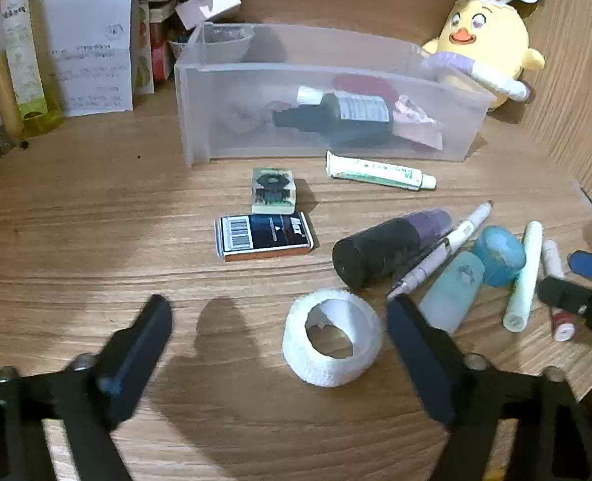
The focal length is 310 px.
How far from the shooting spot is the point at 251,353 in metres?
0.130

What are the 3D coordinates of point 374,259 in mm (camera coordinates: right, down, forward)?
(37, 9, 142)

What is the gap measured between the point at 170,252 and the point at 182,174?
7.2cm

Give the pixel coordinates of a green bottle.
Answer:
(24, 57)

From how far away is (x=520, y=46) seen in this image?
27.2 cm

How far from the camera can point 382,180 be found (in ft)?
0.706

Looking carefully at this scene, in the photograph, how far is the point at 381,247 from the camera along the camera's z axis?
147mm

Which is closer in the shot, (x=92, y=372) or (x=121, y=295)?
(x=92, y=372)

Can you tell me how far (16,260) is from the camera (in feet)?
0.450

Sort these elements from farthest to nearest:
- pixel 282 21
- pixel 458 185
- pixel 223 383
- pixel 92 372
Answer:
pixel 282 21, pixel 458 185, pixel 223 383, pixel 92 372

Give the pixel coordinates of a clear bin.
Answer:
[200, 112]

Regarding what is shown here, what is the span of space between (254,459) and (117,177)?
0.202 m

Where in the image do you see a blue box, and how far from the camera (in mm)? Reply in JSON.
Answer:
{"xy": [263, 235], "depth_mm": 168}

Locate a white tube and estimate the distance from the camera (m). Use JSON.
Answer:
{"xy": [381, 171], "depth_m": 0.214}

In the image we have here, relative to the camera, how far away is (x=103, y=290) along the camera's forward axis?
0.139 m

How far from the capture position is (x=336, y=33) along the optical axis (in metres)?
0.286

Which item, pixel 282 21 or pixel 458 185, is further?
pixel 282 21

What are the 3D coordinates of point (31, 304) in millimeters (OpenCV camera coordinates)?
(-144, 40, 122)

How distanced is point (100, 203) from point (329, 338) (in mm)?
168

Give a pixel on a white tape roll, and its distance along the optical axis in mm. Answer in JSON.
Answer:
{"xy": [334, 344], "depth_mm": 138}

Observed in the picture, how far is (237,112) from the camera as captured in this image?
7.46 inches

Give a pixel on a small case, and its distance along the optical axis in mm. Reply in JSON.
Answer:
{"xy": [274, 190], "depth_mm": 179}

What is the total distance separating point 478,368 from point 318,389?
7.4 centimetres
